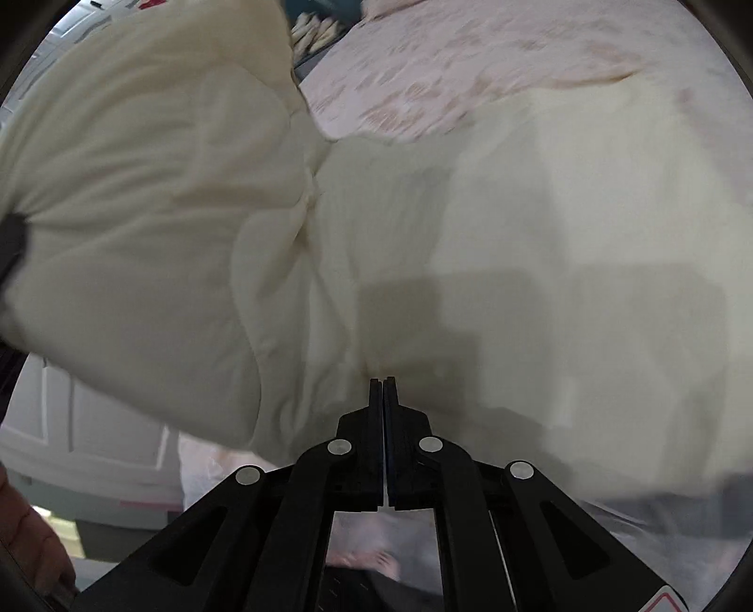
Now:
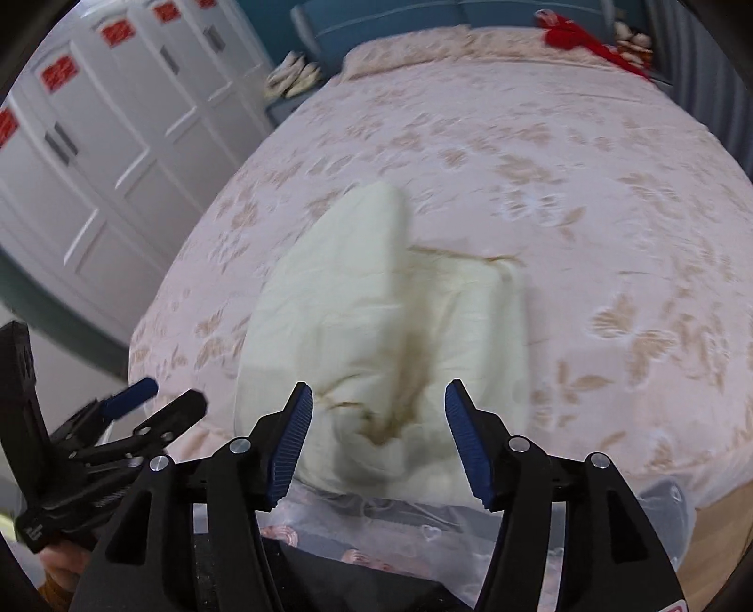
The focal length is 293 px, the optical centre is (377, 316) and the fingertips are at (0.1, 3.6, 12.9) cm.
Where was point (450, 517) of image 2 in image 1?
[649, 513]
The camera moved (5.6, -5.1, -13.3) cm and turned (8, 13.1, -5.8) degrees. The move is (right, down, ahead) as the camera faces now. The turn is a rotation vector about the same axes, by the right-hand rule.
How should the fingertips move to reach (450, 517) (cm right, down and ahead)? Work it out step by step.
Match in image 1: (649, 513)
Lens distortion: too large to triangulate
Depth by eye ≈ 22.8 cm
Right of the camera ≈ 7.0 cm
Down from the camera ≈ 19.4 cm
From the fingertips = (right, down, depth) - fingertips = (7.0, 19.4, 22.8) - (0.1, 3.6, 12.9) = (6.9, 15.8, 9.9) cm
Is that point where the fingertips would close? no
